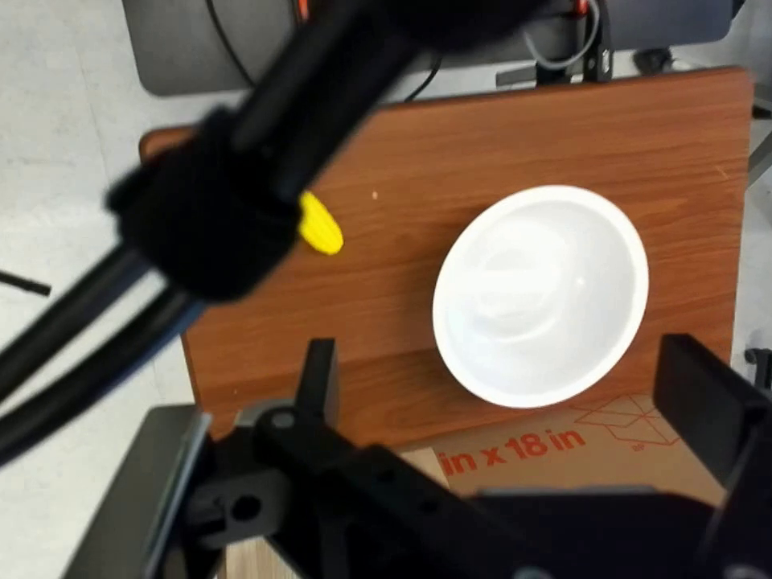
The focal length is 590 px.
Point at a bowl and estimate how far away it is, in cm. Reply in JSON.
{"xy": [542, 280], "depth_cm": 58.2}
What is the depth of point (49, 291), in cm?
127.5
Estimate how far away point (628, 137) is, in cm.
58.0
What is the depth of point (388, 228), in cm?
55.9
